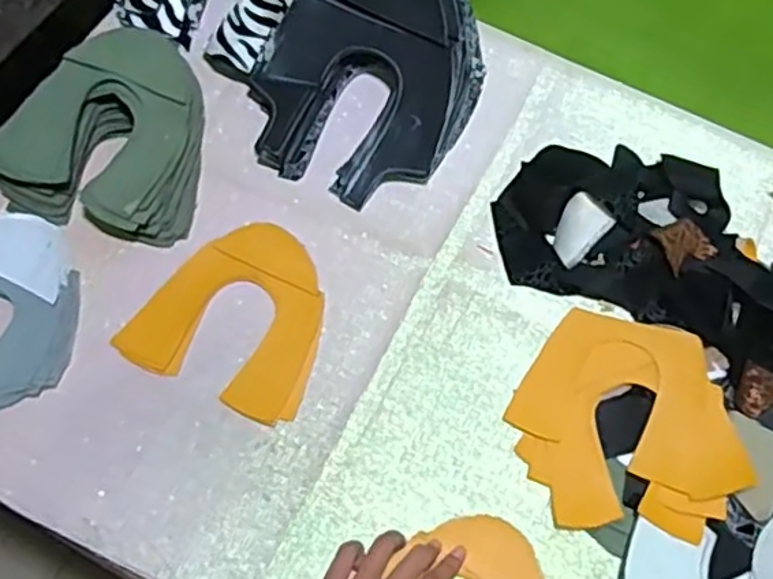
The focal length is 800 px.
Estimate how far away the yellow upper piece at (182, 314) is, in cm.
68.7
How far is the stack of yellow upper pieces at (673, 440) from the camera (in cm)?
64.2
